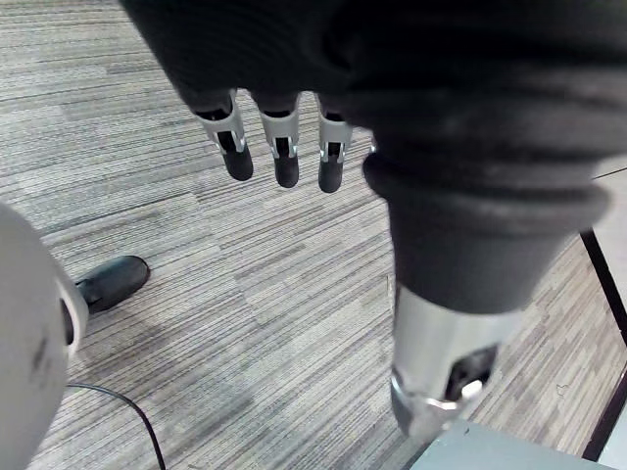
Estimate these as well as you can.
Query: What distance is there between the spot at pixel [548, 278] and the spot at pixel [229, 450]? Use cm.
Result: 121.4 cm
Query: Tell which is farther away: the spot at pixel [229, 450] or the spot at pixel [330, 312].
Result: The spot at pixel [330, 312]
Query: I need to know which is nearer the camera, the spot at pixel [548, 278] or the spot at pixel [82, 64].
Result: The spot at pixel [82, 64]
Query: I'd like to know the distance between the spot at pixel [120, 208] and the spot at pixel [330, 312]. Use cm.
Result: 46.9 cm
